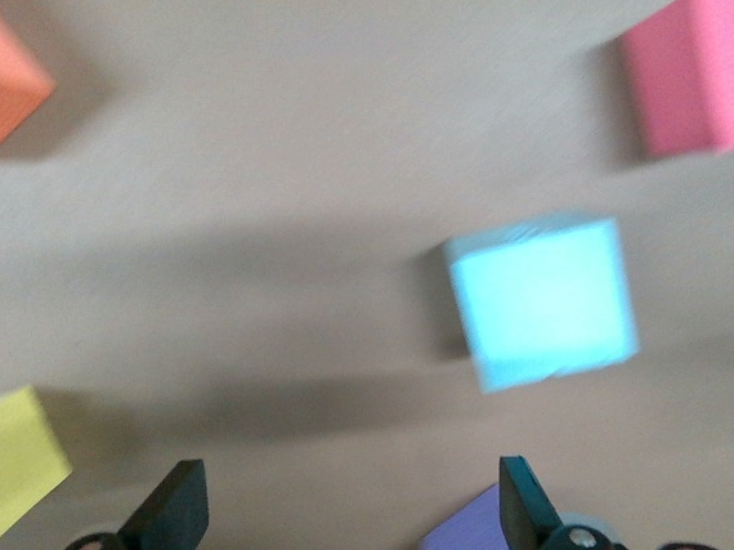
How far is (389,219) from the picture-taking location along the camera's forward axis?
25.5cm

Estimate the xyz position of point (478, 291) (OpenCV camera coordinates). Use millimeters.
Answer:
(45, 7, 202)

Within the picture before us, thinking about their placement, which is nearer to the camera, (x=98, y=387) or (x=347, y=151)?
(x=347, y=151)

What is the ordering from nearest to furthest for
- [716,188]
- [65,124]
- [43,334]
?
[716,188] → [65,124] → [43,334]

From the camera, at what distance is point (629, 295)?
9.91 inches

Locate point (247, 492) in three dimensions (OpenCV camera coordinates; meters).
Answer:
(-0.070, 0.128, 0.293)

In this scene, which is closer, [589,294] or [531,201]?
[589,294]

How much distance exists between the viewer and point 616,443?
26.8cm

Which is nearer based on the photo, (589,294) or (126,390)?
(589,294)

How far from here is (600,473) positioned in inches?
10.73

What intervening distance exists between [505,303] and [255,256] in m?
0.134

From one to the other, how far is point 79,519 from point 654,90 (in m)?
0.392

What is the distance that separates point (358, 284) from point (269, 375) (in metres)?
0.073

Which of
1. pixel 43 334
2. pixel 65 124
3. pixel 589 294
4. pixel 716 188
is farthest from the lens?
pixel 43 334

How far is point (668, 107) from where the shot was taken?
20.6 cm

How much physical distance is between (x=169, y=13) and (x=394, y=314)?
18.6 centimetres

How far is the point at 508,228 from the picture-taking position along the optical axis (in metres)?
0.249

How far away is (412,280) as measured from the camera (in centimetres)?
26.1

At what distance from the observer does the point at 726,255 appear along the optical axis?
24.3cm

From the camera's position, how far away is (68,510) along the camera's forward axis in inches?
12.07

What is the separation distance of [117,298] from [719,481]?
34.9 cm

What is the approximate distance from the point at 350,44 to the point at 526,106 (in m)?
0.089

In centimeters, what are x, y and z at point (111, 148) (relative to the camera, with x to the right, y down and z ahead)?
(-13.2, -6.5, 26.2)
